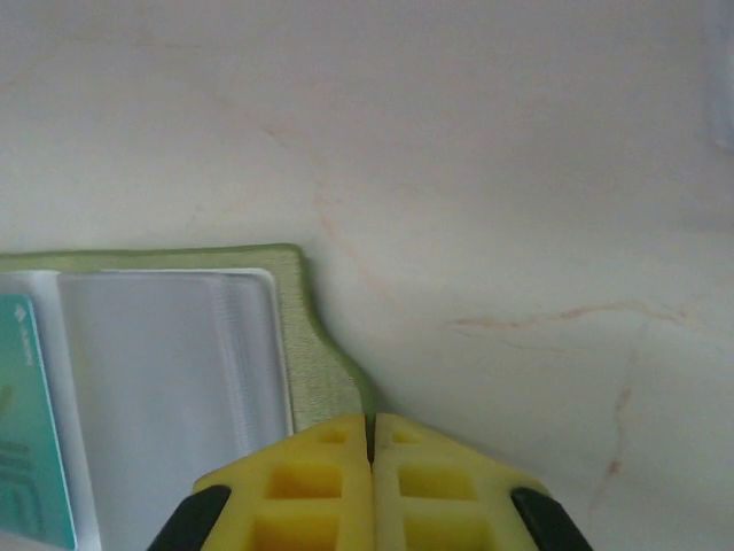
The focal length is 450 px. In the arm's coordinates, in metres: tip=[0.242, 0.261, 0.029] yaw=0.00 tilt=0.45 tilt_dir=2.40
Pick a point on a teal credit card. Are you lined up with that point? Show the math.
Teal credit card: pixel (34, 494)
Going straight down, the gripper lands at: (393, 405)
Error right in the picture ≈ -0.126 m
Error up in the picture ≈ -0.051 m
Picture right, in the arm's axes = (cos(yaw), sin(yaw)) = (cos(0.00), sin(0.00)) = (1.000, 0.000)
Picture up, in the arm's axes = (-sin(yaw), cos(yaw)) = (0.000, 1.000)
Move = error right · picture right + error up · picture up = -0.126 · (1.000, 0.000) + (-0.051) · (0.000, 1.000) = (-0.126, -0.051) m
New position = tip + move = (0.242, 0.261) + (-0.126, -0.051) = (0.116, 0.210) m
Distance to move = √((-0.126)² + (-0.051)²) = 0.136 m
Lined up (within 0.02 m)? 0.136 ≥ 0.02, so no
